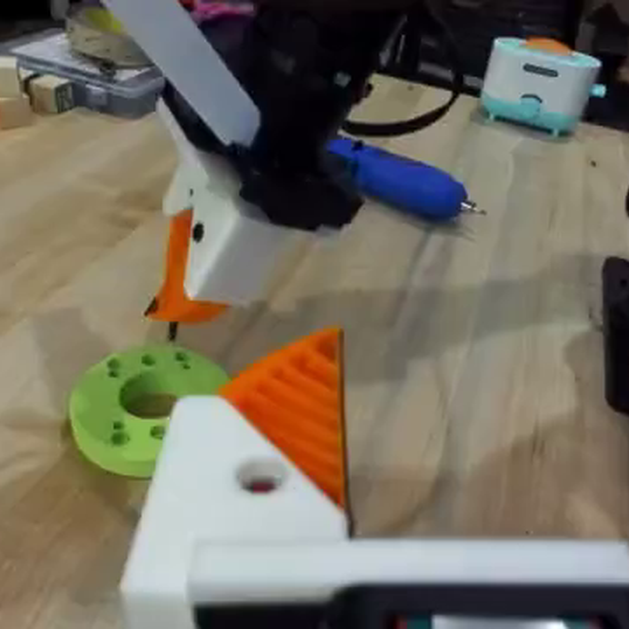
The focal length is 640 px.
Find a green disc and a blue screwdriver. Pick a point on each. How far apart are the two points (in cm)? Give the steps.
Green disc: at (128, 392), depth ≈ 35.9 cm
Blue screwdriver: at (404, 182), depth ≈ 58.3 cm
Offset across the image ≈ 24.3 cm
Depth offset = 58.3 - 35.9 = 22.4 cm
Straight-line distance = sqrt(offset across the image^2 + depth offset^2) = sqrt(24.3^2 + 22.4^2) = 33.0 cm
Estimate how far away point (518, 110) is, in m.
0.811
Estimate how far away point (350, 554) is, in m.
0.103
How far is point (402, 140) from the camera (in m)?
0.743
